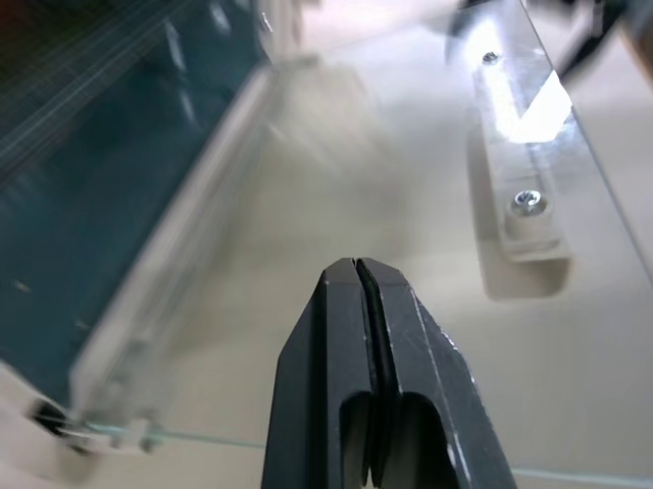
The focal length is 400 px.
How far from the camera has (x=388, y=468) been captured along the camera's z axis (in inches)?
2.51

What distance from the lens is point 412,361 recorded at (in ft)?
0.205

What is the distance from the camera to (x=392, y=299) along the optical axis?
73mm

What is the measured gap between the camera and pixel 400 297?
7.4cm

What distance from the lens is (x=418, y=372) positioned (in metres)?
0.061

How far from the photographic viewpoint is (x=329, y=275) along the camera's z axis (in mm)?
81

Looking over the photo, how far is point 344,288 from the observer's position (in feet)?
0.250

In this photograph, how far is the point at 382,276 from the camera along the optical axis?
7.9 cm

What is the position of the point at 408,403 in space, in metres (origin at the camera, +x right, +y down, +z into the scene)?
(0.012, 0.023, 0.059)

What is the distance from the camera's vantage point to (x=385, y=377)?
6.2 cm
